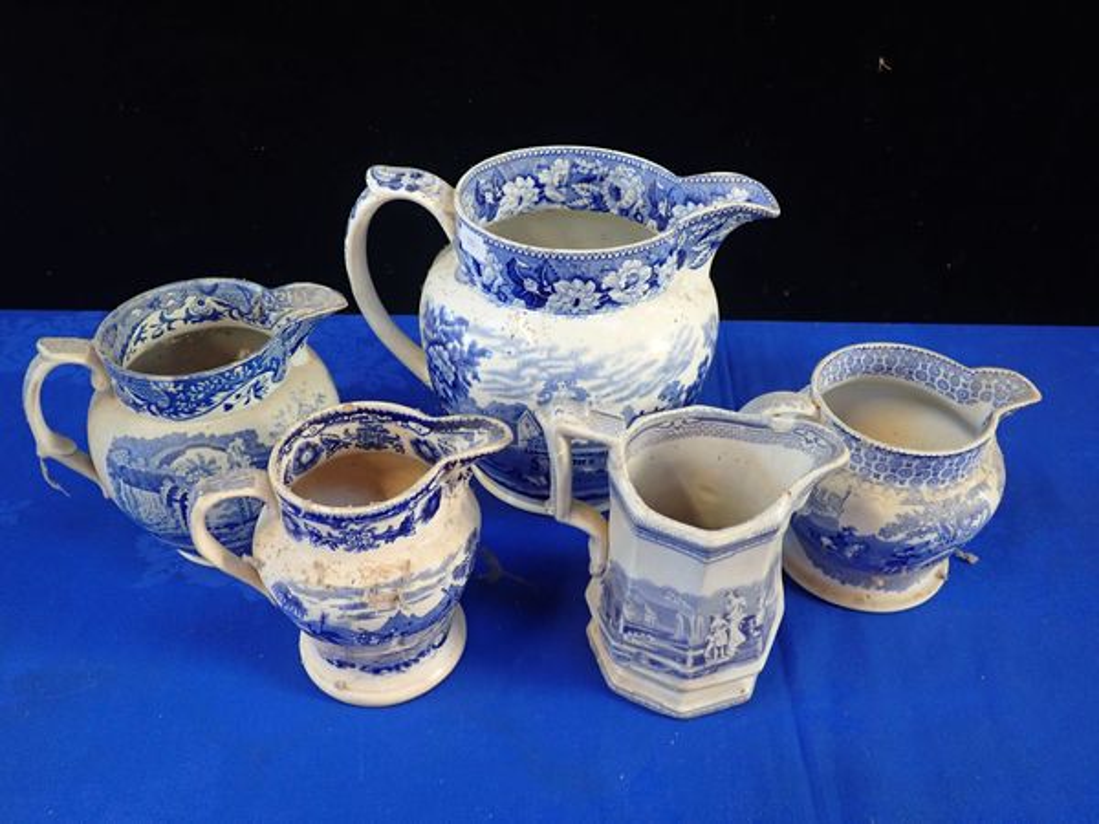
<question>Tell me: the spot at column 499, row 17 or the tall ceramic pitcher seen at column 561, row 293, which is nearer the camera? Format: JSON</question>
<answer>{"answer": "tall ceramic pitcher seen at column 561, row 293"}</answer>
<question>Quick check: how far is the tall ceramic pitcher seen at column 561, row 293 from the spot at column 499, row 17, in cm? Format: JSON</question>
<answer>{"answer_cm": 39.2}</answer>
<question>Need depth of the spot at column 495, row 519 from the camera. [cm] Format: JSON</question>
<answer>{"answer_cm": 113.4}</answer>
